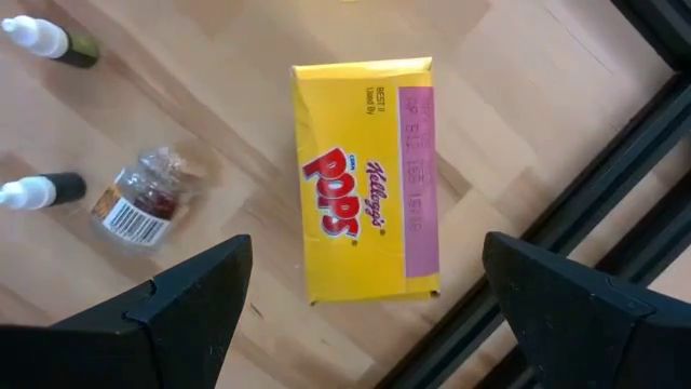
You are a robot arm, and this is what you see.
Question: If the camera had to face away from the white-capped bottle at (35,34), which way would it rotate, left or right? Return JSON.
Answer: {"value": "right"}

Question: When laying out callouts, which side of the white-capped bottle at (35,34), left or right, is nearer the gripper? Return JSON.
Answer: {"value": "right"}

